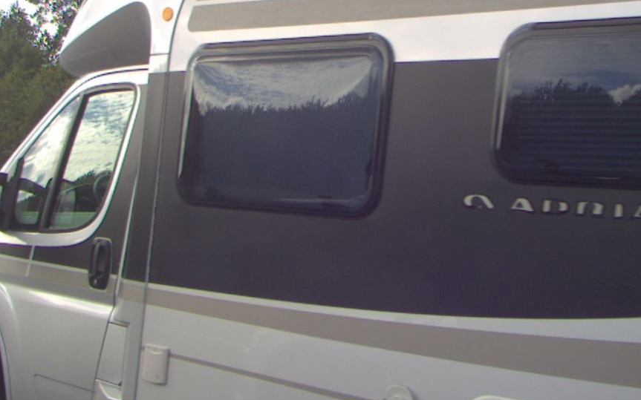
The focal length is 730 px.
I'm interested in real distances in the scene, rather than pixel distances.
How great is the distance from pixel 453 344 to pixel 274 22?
4.58 feet

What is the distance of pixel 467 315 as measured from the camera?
84.4 inches

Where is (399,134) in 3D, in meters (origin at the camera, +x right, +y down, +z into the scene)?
(0.28, -0.22, 2.56)

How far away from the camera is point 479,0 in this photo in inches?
90.6

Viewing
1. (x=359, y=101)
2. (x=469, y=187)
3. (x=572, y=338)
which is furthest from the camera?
(x=359, y=101)

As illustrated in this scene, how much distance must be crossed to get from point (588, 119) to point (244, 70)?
4.93 feet

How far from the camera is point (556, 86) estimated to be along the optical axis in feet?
7.34

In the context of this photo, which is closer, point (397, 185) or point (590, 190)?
point (590, 190)

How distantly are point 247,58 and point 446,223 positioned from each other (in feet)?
3.87

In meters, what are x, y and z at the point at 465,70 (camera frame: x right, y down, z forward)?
(0.47, -0.40, 2.38)

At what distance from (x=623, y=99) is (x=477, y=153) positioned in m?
0.49

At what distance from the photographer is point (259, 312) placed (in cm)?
278

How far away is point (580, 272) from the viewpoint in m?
2.03

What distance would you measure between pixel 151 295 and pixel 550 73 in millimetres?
1945

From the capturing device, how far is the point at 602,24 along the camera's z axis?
210 cm

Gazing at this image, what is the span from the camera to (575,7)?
2.14 m

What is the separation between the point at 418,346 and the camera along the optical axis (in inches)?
92.0

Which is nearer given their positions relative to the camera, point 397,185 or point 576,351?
point 576,351

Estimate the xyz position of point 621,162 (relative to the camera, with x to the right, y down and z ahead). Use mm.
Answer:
(833, -101, 1992)

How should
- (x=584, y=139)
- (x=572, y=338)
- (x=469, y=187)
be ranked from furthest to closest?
1. (x=469, y=187)
2. (x=584, y=139)
3. (x=572, y=338)

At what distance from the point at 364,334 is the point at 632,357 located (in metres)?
0.86

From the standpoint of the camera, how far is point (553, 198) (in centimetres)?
221

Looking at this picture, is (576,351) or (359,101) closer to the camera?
(576,351)
